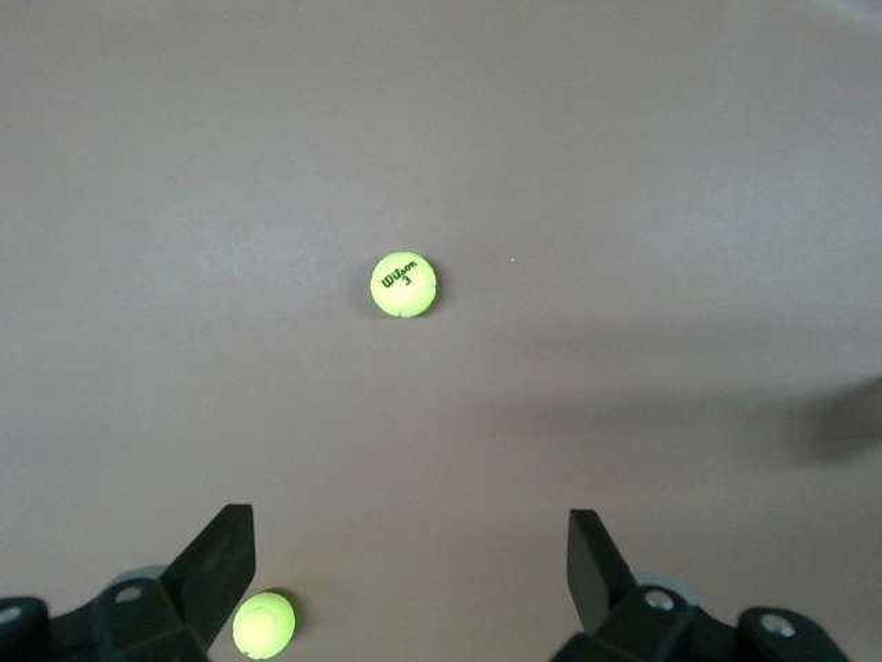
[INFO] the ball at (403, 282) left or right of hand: left
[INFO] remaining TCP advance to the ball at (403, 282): 15.0 inches
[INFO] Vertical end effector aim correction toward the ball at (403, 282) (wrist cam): up
